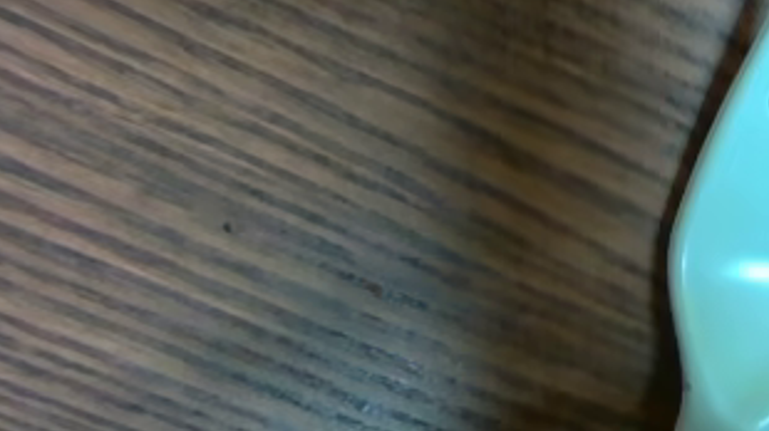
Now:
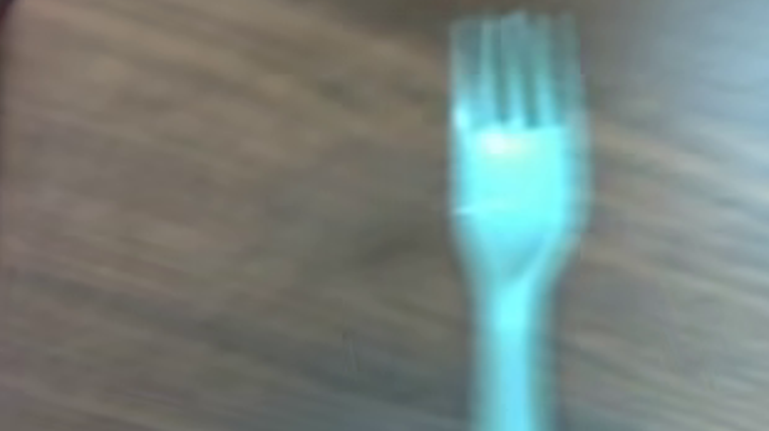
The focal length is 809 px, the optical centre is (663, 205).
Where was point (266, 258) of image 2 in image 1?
[250, 28]
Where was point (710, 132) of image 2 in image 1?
out of view
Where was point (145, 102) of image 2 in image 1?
out of view
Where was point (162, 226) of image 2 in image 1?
out of view
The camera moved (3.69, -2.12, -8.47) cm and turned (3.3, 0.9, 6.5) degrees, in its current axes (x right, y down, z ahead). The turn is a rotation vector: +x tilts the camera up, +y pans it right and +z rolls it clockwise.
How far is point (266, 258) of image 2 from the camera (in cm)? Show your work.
In image 1: (250, 28)
Lens distortion: small
Without the rotation = (250, 28) rotated by (-3.3, -0.9, -6.5) degrees = (223, 123)
Parallax in y = 123 - 258 = -135 px
Pixels from centre = 123 - 205 = -82 px
Depth = (focal length * move down - pixels from centre * move ahead) / parallax = (809 * (-2.12) - (-82) * (-8.47)) / (-135) = (-1715.08 - 694.54) / (-135) = -2409.62 / (-135) = 17.8 cm
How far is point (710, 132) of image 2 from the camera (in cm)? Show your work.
In image 1: out of view, so can't triangulate
Estimated depth ~ 18.0 cm
